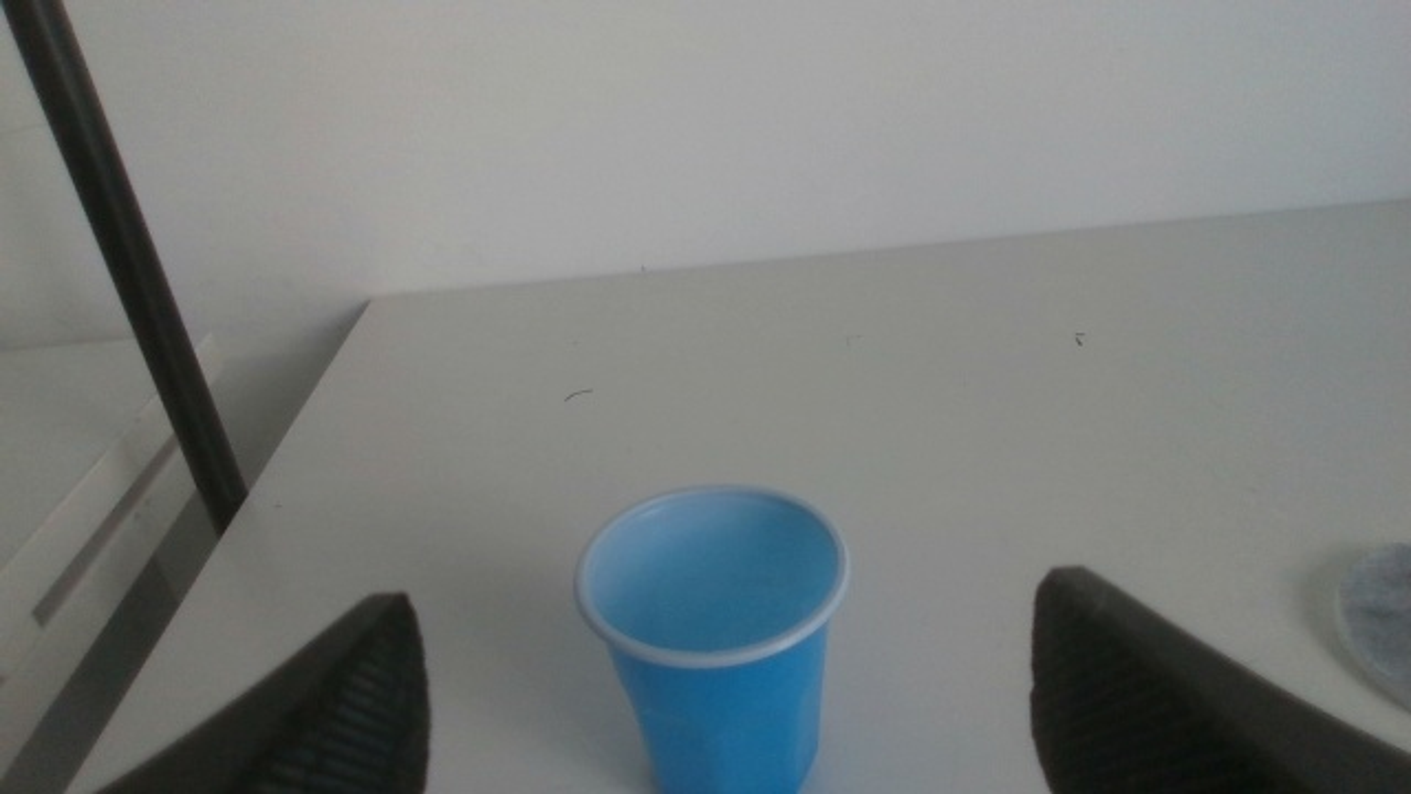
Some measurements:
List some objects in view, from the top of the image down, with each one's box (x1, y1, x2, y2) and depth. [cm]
1. black metal pole: [0, 0, 247, 532], 38.9 cm
2. blue plastic cup: [575, 487, 849, 794], 28.1 cm

